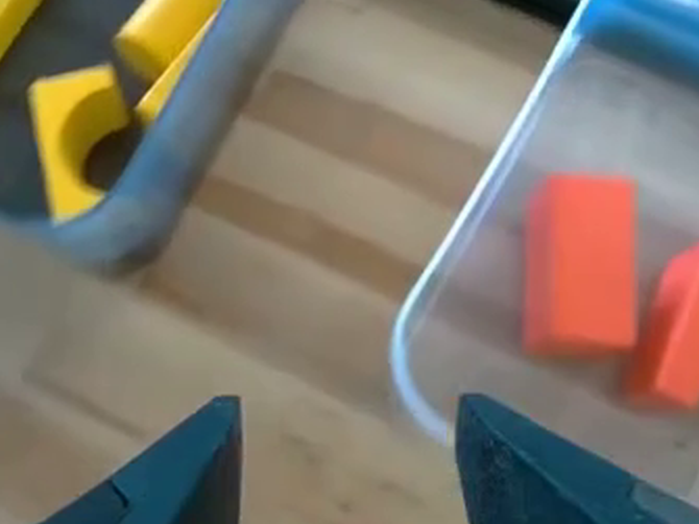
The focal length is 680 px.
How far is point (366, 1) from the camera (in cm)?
29.4
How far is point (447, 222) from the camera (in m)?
0.271
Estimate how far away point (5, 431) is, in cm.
25.1
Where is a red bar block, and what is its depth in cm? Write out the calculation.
Location: (583, 203)
Edges: (580, 176), (580, 353)
Size in the image = 353 - 176 = 177 px
Physical size ≈ 6.3 cm
Depth = focal length · physical size / size in the image = 680 · 6.3 / 177 = 24.2 cm
